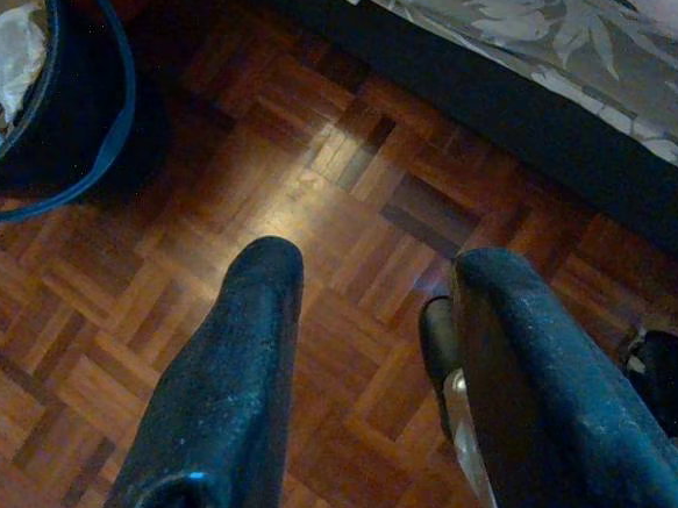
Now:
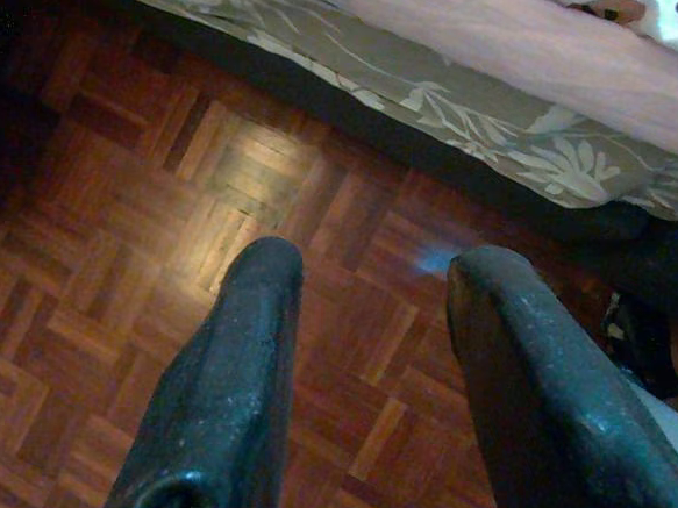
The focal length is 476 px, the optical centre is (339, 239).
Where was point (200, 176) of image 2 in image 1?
[376, 198]
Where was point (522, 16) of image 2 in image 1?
out of view
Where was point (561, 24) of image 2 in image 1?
out of view
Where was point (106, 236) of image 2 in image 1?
hidden
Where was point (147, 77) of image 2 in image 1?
[330, 94]
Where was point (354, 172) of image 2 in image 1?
[539, 212]
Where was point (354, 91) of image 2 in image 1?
[659, 135]
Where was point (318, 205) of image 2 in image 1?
[497, 241]
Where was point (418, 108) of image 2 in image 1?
out of view
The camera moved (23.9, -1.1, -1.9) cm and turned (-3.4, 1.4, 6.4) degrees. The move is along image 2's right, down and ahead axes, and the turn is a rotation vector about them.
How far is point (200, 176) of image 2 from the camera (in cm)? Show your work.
Same point in image 1: (376, 198)
Lens distortion: small
Without the rotation = (376, 198) rotated by (3.4, -1.4, -6.4) degrees = (358, 166)
Shift in x = 358 − 200 = 158 px
Pixels from centre = 358 − 339 = 19 px
Depth = (focal length × move right − pixels from centre × move ahead) ÷ shift = (476 × 23.9 − 19 × (-1.9)) ÷ 158 = (11376.4 − (-36.1)) ÷ 158 = 11412.5 ÷ 158 = 72.2 cm
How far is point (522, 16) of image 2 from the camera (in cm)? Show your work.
Same point in image 1: out of view, so can't triangulate
Estimated depth ≈ 24.2 cm
